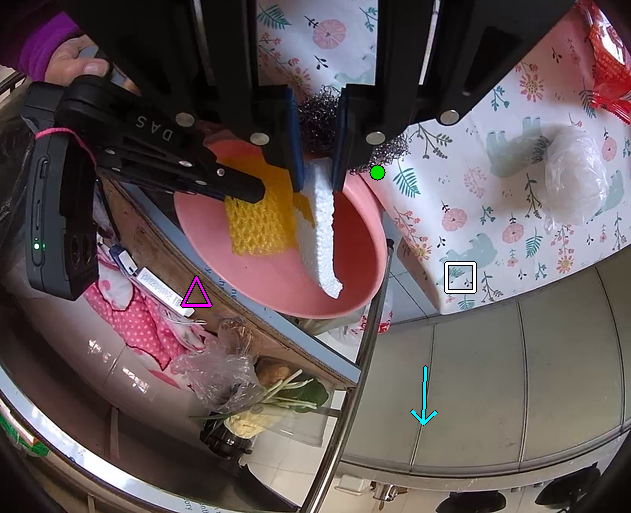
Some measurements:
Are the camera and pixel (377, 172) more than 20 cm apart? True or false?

False

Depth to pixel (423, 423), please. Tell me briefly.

Estimated at 64.6 cm.

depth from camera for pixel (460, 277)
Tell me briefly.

Around 20.7 cm.

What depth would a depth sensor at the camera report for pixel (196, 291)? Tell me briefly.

Roughly 35.6 cm from the viewpoint.

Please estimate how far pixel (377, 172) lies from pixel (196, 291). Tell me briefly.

Close to 33.1 cm.

